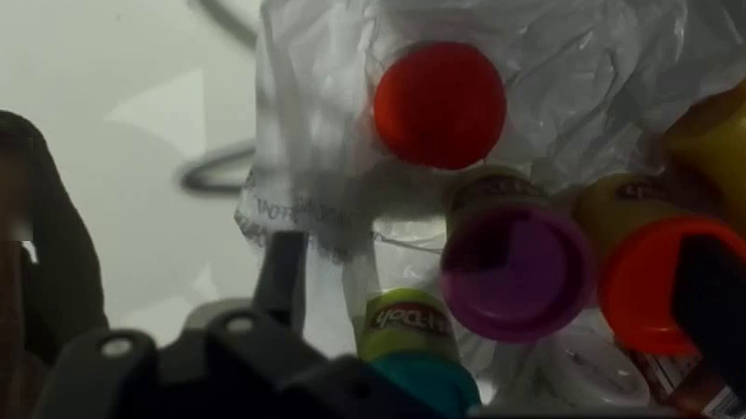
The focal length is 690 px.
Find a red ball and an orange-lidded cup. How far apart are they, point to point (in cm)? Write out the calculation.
Red ball: pixel (440, 92), depth ≈ 22.2 cm
Orange-lidded cup: pixel (637, 226), depth ≈ 23.0 cm
Offset across the image ≈ 7.9 cm
Depth offset = 23.0 - 22.2 = 0.8 cm
Distance = √(offset across the image² + depth offset²) = √(7.9² + 0.8²) = 7.9 cm
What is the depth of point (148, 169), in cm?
27.3
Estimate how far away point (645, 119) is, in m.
0.245
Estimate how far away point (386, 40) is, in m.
0.237
